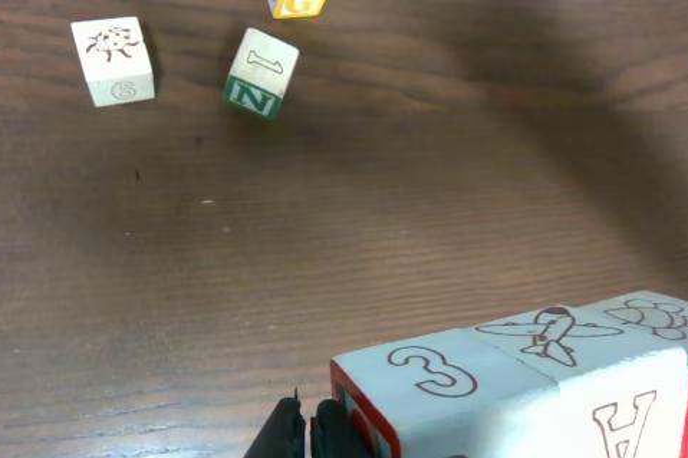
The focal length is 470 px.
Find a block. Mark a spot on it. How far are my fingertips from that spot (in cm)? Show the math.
Where the fingertips would meet: pixel (307, 424), depth ≈ 9.5 cm
Block: pixel (108, 38), depth ≈ 21.8 cm
Forward = object depth - fingertip depth = 21.8 - 9.5 = 12.3 cm
Right of the fingertips ≈ -9.5 cm
Down from the fingertips ≈ -13.8 cm
Straight-line distance = sqrt(forward^2 + right^2 + down^2) = sqrt(12.3^2 + (-9.5)^2 + (-13.8)^2) = 20.8 cm
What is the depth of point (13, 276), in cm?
22.0
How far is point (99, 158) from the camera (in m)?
0.24
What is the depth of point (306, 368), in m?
0.25
